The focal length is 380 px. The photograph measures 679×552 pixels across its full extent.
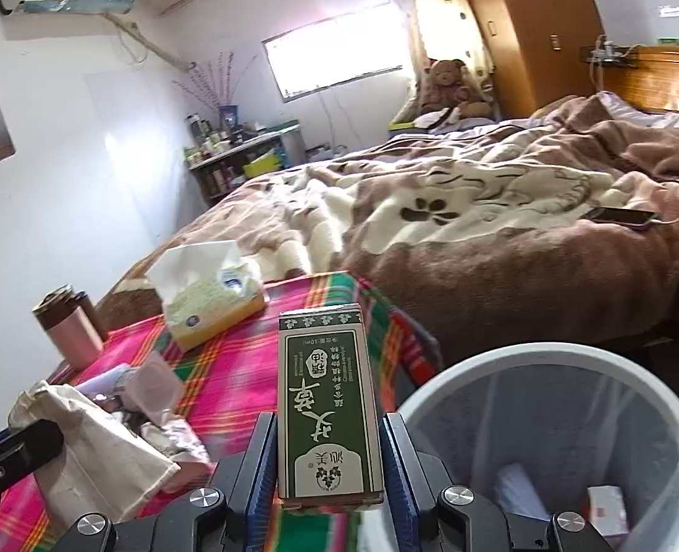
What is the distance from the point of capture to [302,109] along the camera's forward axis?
2.588 m

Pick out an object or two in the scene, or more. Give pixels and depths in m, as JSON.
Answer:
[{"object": "white bin", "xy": [550, 354], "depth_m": 0.271}, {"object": "small red-and-white box", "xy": [609, 509], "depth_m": 0.206}, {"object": "green carton", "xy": [328, 410], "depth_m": 0.106}]

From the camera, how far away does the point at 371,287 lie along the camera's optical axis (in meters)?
0.553

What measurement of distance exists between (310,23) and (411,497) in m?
2.894

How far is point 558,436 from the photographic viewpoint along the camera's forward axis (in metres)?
0.275

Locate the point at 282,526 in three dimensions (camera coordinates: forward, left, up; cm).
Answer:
(20.7, 3.7, -16.2)

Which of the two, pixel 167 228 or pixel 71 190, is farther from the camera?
pixel 167 228

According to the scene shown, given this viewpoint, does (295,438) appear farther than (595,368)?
No

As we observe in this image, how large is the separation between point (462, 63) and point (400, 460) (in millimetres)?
2654

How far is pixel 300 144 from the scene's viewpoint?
2.598m

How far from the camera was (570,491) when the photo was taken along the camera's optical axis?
26.8cm

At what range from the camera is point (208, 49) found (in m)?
2.404

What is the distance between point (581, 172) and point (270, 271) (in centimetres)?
72.6

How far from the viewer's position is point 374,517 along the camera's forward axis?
0.638 feet

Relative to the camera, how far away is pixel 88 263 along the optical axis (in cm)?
149.6

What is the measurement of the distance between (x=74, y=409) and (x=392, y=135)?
241.9cm

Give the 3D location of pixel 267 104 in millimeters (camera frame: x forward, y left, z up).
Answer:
(2588, 513, 1281)

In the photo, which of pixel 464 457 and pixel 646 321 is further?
pixel 646 321
